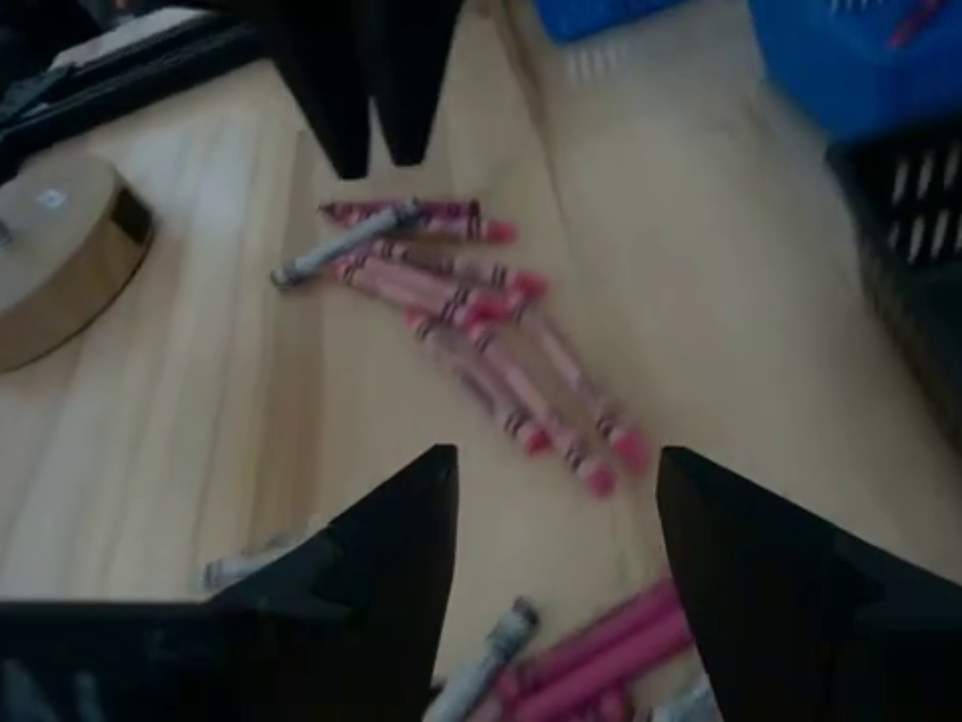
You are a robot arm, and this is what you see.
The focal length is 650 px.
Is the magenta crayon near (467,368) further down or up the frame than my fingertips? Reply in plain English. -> In the frame, the magenta crayon near (467,368) appears further up.
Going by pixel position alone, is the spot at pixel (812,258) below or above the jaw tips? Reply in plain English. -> In the frame, the spot at pixel (812,258) is above the jaw tips.
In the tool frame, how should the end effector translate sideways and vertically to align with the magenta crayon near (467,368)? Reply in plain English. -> The in-plane displacement from the gripper axis to the magenta crayon near (467,368) amounts to 2.4 centimetres to the left and 2.6 centimetres down.
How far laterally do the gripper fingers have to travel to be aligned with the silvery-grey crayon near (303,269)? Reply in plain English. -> Roughly 10.5 centimetres to the left for the silvery-grey crayon near (303,269).
